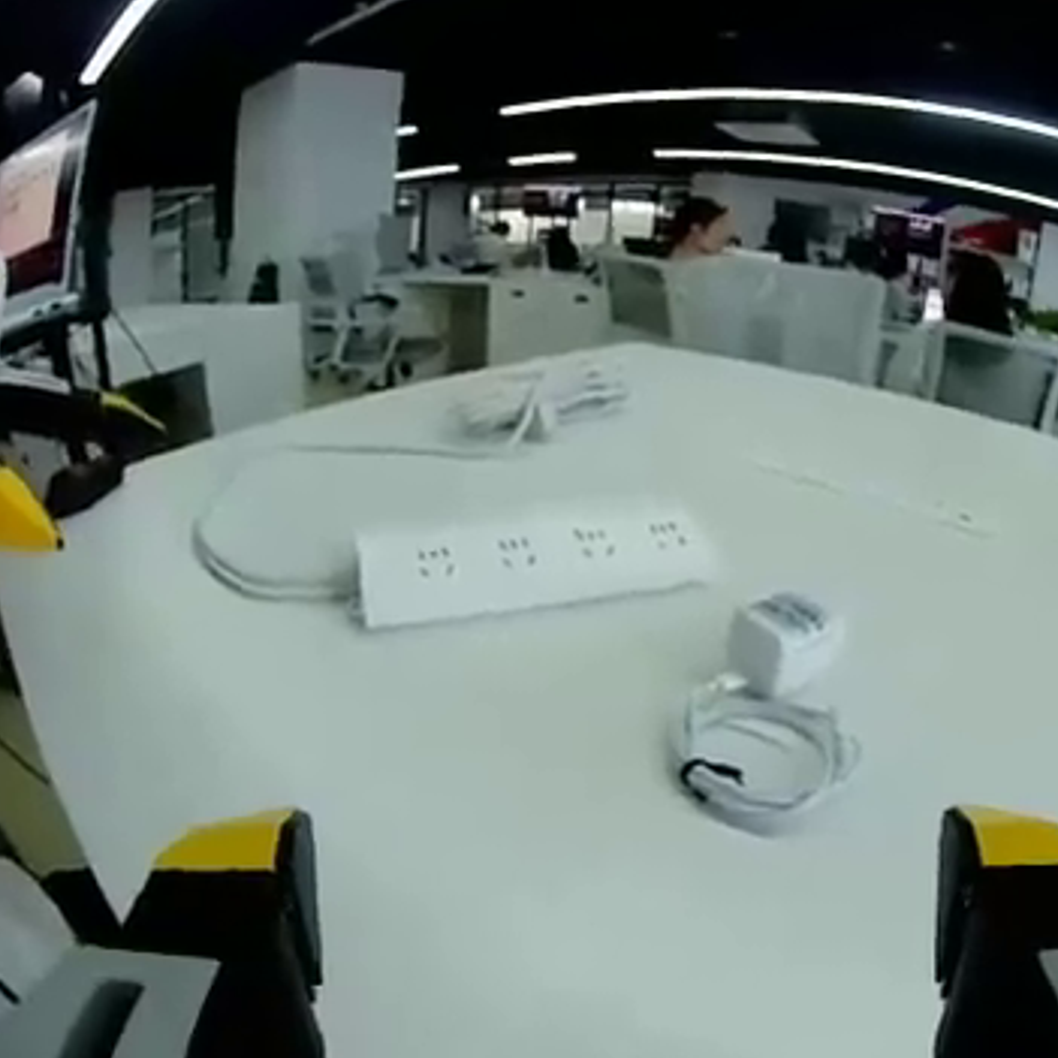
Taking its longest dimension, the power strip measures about 20.3 cm.
